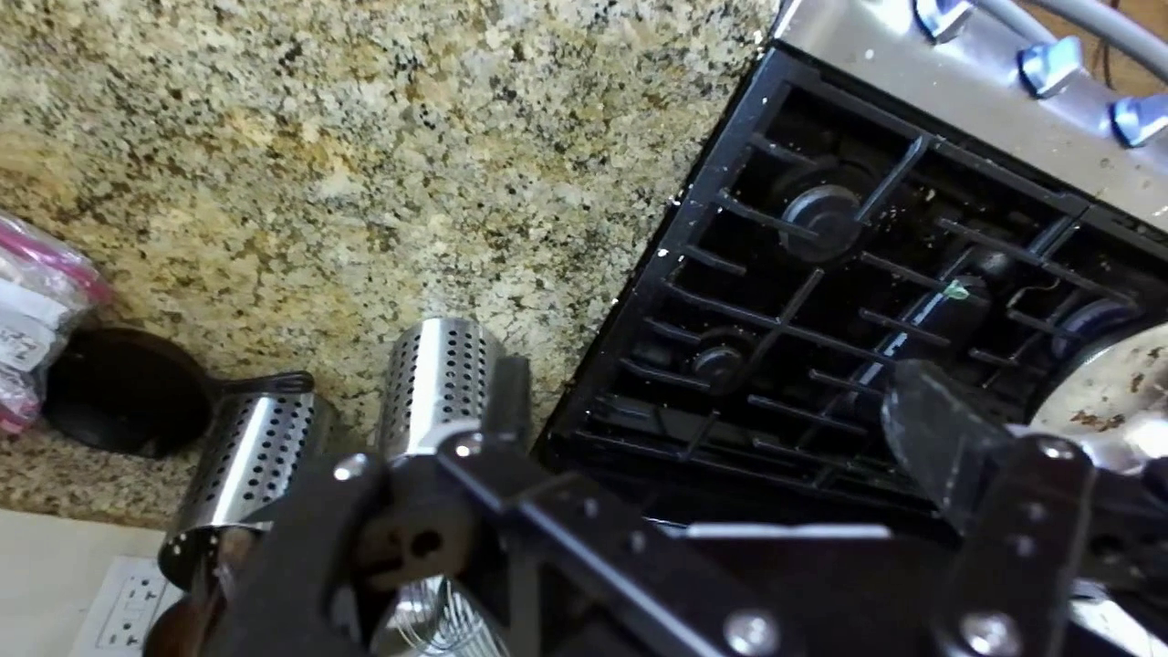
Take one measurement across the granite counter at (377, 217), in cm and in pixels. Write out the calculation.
True span ≈ 54.3 cm
Endpoints: (24, 217), (660, 217)
Span in the image = 660 - 24 = 636 px
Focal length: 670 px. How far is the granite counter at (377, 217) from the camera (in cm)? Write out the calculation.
Depth = focal length * true span / span in the image = 670 * 54.3 / 636 = 57.2 cm
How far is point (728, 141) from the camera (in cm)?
57.9
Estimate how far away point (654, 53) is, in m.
0.541
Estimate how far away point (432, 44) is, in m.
0.517
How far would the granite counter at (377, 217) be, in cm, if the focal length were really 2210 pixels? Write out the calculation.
Depth = focal length * true span / span in the image = 2210 * 54.3 / 636 = 188.7 cm
